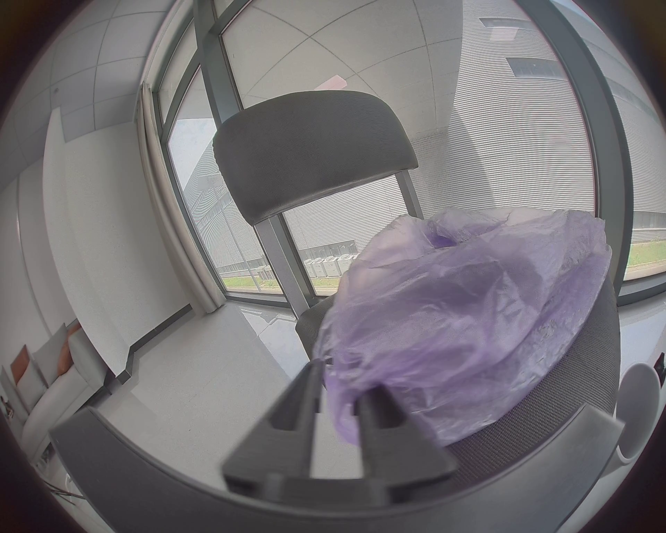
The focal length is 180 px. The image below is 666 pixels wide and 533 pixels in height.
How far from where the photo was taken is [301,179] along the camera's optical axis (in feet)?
0.857

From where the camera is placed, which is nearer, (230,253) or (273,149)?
(273,149)

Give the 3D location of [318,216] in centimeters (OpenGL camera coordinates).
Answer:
(-6.8, 24.4, -84.1)

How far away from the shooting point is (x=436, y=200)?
1.798 feet

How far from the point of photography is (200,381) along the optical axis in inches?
30.10

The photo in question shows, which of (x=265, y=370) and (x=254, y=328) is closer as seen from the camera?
(x=265, y=370)

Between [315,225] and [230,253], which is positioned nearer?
[315,225]

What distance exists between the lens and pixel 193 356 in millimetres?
1024

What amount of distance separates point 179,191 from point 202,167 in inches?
26.30

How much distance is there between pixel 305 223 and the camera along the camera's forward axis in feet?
2.959

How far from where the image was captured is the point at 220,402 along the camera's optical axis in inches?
24.05

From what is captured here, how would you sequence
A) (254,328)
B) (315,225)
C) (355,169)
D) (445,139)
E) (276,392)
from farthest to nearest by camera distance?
(254,328) → (315,225) → (276,392) → (445,139) → (355,169)

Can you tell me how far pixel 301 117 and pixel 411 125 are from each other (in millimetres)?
441

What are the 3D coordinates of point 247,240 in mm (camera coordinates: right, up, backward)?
(-646, 199, -1277)

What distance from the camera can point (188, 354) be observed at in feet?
3.467

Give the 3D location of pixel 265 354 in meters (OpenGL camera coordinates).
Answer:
(-0.360, -0.465, -0.870)

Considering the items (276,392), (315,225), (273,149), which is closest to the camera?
(273,149)

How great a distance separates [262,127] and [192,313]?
99.73 inches

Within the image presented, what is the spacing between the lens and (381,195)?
64.3 centimetres

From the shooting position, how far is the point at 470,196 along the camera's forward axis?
0.482m

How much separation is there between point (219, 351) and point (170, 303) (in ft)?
4.933

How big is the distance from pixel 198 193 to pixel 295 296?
71.89 inches

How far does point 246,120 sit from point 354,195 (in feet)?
1.762
